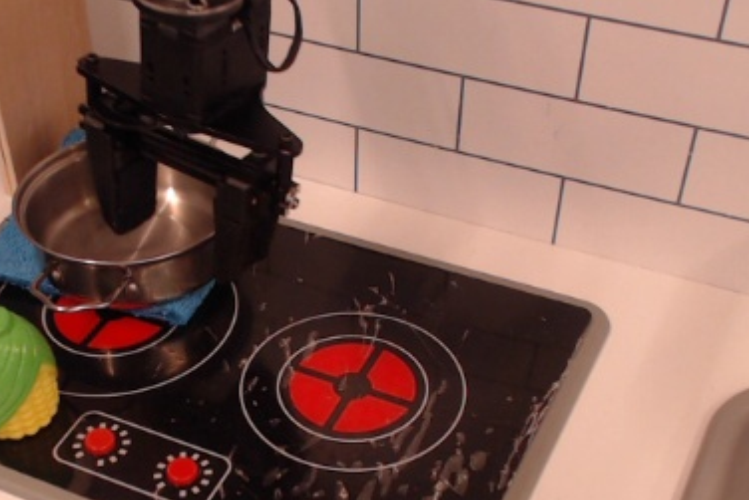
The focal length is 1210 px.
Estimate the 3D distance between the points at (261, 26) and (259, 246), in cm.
8.5
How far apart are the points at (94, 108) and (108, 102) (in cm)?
0.7
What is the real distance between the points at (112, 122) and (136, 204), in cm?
4.1
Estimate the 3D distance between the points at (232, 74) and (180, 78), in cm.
2.3
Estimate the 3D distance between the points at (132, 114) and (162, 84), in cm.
4.2
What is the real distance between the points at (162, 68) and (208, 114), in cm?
2.3
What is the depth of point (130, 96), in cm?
45.7
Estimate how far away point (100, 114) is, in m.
0.473
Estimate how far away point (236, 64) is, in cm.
44.9
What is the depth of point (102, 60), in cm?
47.5
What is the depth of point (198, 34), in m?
0.422
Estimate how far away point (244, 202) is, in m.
0.450
